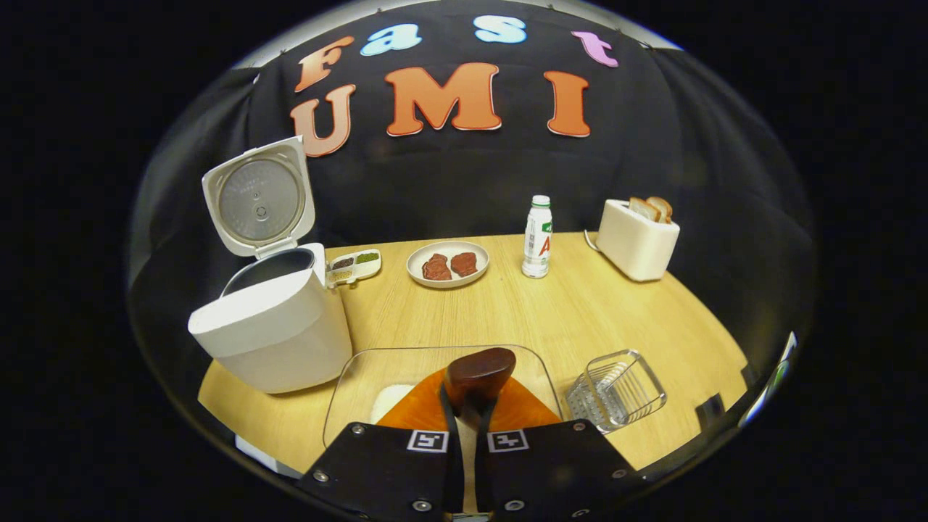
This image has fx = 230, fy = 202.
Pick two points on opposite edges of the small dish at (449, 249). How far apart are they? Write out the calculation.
Physical span ≈ 19.3 cm
Edges: (407, 264), (488, 264)
Apparent span = 488 - 407 = 81 px
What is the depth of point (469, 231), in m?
0.768
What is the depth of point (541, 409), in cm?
8.8
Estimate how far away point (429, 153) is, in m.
0.612
